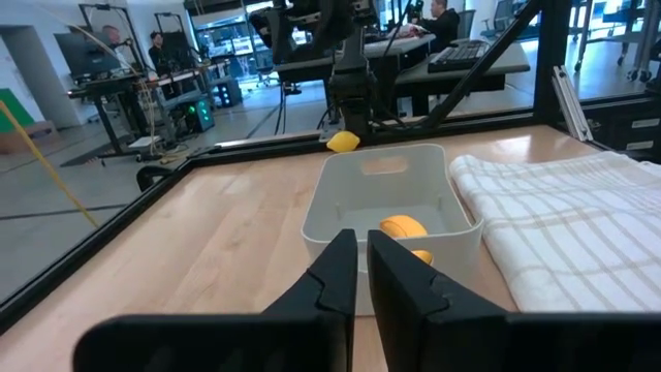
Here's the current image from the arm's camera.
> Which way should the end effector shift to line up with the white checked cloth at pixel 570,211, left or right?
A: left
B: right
B
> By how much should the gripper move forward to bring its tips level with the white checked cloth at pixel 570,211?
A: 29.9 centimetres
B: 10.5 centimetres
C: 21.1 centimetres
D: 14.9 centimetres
C
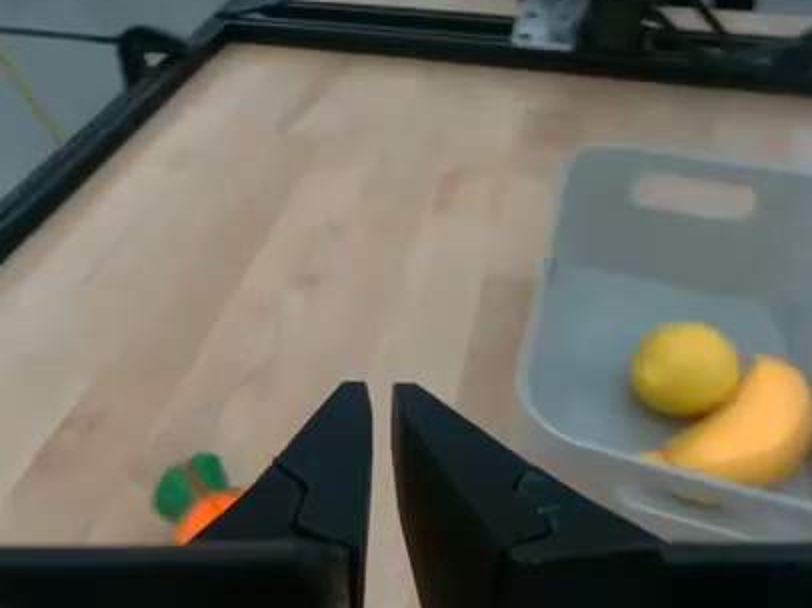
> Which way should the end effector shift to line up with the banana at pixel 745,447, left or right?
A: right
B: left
A
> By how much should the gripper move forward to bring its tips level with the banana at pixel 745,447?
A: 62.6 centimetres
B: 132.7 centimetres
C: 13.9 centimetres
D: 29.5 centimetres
C
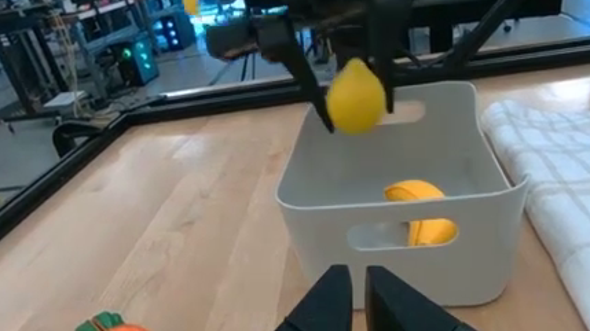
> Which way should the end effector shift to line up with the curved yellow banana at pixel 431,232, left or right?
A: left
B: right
B
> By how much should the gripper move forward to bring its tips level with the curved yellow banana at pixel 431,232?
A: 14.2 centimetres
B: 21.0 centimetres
A
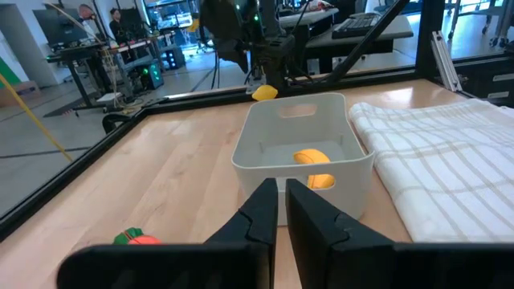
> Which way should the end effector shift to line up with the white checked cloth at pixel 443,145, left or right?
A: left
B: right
B
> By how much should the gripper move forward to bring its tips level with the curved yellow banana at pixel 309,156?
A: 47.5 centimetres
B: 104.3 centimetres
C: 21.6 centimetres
C
